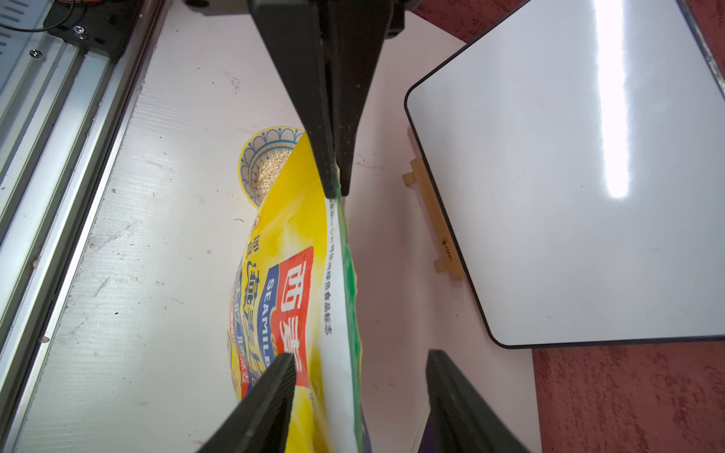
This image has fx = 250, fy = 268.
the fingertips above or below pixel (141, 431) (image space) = above
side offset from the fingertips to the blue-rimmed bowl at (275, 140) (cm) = 11.5 left
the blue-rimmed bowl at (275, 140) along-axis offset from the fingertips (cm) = 29.2
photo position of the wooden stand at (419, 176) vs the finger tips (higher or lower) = higher
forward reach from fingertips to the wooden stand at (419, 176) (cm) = 34.3
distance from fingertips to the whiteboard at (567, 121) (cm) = 37.7
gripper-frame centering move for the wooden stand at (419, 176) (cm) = 9.6 right; 3.7 down
